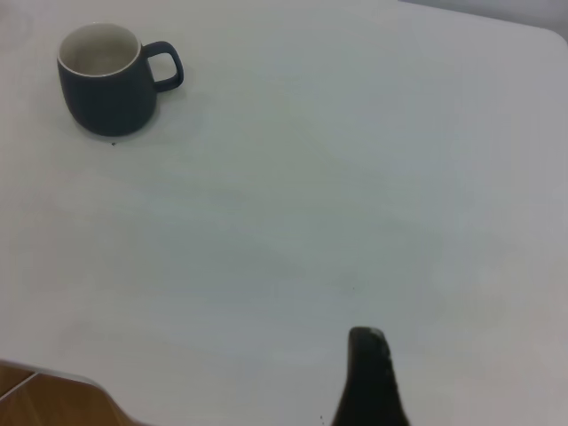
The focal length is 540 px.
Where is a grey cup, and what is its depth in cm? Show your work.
Location: (106, 98)
Opposite edges: (59, 80), (183, 80)
Size in the image = 183 − 59 = 124 px
Physical size ≈ 13.2 cm
Depth = focal length × physical size / size in the image = 540 × 13.2 / 124 = 57.5 cm
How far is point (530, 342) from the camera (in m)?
0.492
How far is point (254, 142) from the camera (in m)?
0.595
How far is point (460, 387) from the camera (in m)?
0.468
